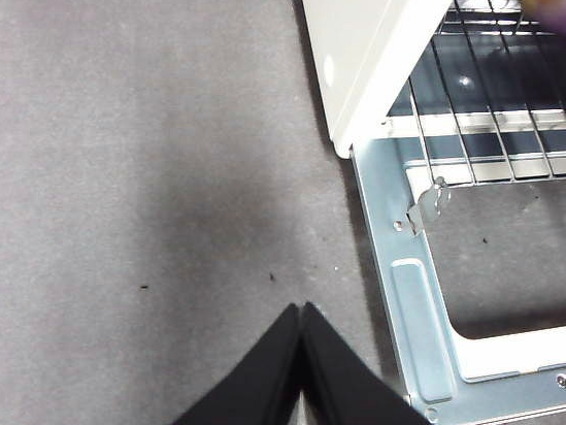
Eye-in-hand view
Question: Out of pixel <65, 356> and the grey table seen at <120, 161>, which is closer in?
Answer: Pixel <65, 356>

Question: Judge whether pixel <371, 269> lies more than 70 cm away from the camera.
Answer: No

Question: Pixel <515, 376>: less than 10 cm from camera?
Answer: No

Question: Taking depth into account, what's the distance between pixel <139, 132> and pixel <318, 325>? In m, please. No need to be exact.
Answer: Approximately 0.25 m

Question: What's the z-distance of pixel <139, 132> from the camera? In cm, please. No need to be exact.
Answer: Approximately 32 cm

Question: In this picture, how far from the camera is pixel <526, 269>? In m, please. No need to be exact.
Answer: Approximately 0.31 m

